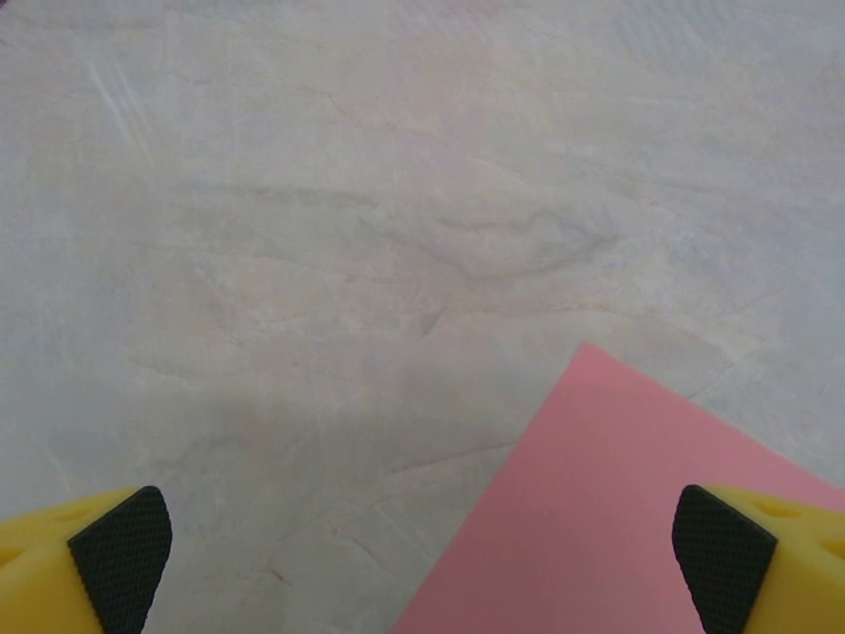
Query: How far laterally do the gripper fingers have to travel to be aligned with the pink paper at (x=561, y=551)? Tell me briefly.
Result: Something like 3.9 cm to the right.
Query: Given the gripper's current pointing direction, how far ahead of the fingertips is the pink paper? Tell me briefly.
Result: 3.0 cm in the pointing direction.
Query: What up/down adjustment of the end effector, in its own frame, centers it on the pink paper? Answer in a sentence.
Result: Go 4.6 cm down.
